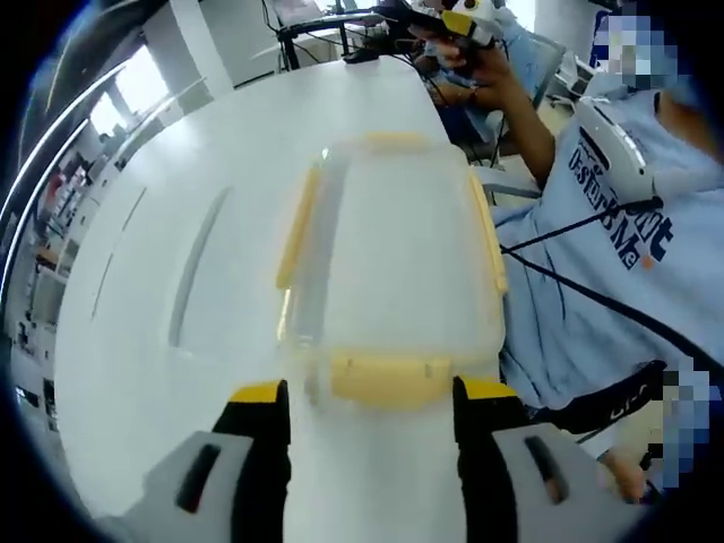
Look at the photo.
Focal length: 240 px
Taking depth into account, the point at (395, 346) and the point at (180, 332) are 18.6 centimeters apart.
Measured from the camera, the closer of the point at (395, 346) and the point at (180, 332) is the point at (395, 346).
The point at (362, 181) and the point at (395, 238) sit about 6.9 centimeters from each other.
The camera's distance to the point at (241, 136) is greater than its distance to the point at (395, 238) by 13.1 centimeters.
The camera sees the point at (362, 181) at a depth of 20.3 centimeters.
The actual distance between the point at (520, 286) and the point at (241, 136) is close to 46.6 centimeters.
The distance between the lens and the point at (520, 286) is 25.6 centimeters.
